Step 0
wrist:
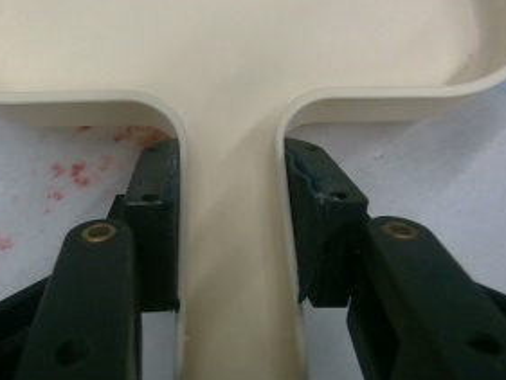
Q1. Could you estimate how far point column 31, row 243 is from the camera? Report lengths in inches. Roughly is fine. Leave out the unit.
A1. 5

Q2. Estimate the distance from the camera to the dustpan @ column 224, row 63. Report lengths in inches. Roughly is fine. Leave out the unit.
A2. 5

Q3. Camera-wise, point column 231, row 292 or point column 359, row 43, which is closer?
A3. point column 231, row 292

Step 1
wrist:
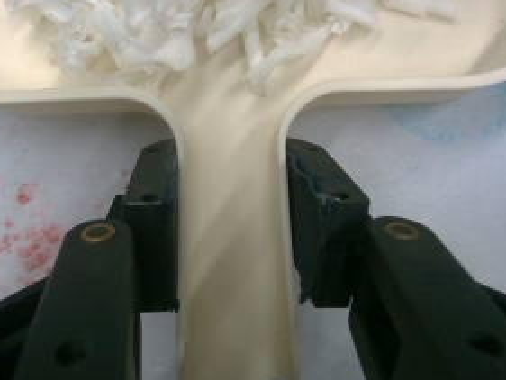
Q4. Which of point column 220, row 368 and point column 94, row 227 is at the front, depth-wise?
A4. point column 94, row 227

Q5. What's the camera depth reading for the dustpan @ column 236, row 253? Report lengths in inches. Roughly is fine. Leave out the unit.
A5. 4

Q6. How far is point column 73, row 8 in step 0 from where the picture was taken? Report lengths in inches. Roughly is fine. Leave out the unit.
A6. 5

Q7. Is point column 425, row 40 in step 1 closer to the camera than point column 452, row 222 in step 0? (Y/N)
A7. Y.

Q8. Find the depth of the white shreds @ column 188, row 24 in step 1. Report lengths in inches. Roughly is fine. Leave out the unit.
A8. 4

